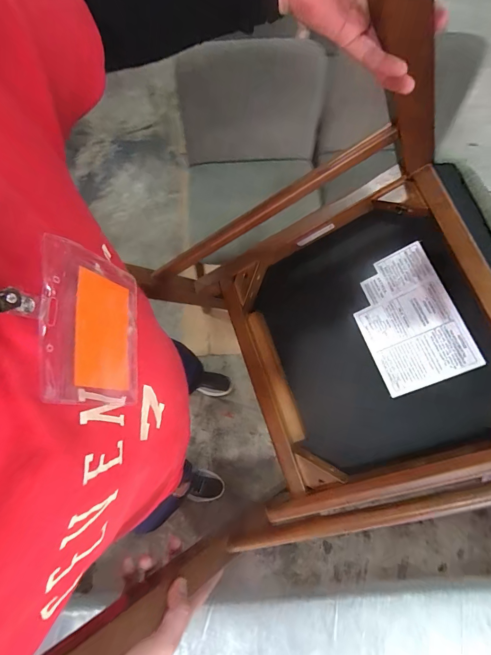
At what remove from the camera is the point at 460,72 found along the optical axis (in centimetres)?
94.7

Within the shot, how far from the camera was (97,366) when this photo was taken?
228 millimetres

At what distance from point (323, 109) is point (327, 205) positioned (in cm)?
82.9

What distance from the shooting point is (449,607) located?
0.628 metres

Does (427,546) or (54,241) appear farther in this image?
(427,546)

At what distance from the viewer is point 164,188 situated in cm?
186.4

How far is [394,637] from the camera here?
614mm

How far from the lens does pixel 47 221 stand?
21.9 cm

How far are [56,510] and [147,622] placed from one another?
9.80 inches

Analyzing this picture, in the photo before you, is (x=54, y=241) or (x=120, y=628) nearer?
(x=54, y=241)

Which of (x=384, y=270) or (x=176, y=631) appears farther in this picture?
(x=384, y=270)

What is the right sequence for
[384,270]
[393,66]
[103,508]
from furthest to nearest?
[384,270] → [393,66] → [103,508]

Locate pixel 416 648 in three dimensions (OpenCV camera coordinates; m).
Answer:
(0.294, 0.553, 0.608)

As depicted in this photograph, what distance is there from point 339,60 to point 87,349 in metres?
1.216

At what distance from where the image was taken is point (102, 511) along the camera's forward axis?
233 millimetres

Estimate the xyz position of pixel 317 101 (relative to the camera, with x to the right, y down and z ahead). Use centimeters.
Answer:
(23.3, -73.6, 114.8)

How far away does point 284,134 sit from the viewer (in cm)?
123.8

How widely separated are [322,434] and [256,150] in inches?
42.82

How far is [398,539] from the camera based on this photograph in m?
1.256

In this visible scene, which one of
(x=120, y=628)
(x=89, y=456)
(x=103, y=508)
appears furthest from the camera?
(x=120, y=628)

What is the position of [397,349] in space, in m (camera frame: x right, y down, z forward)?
(0.228, 0.032, 0.528)

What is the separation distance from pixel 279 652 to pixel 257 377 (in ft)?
1.517

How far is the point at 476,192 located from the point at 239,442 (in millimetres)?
1120
